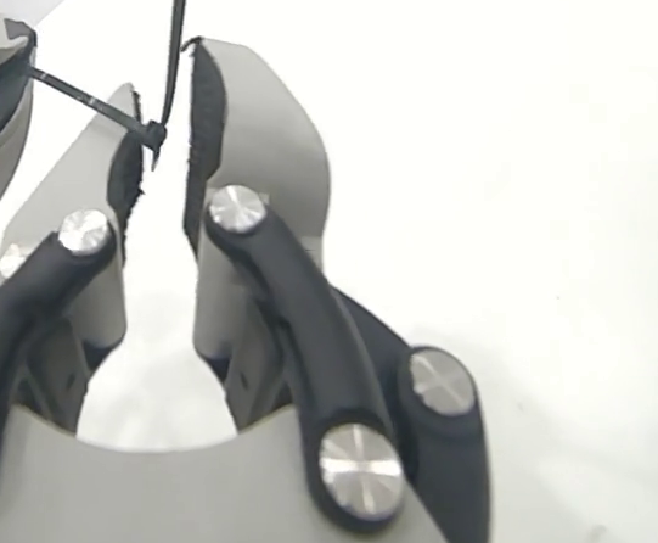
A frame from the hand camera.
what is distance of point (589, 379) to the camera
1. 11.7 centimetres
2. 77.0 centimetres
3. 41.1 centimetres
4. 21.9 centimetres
4
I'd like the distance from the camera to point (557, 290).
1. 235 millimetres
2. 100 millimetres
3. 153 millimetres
1
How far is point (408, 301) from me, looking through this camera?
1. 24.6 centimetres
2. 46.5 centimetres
1
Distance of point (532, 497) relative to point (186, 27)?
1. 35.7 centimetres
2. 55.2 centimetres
1
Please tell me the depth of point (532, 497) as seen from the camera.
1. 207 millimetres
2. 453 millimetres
1
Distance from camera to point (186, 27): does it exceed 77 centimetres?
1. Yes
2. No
2
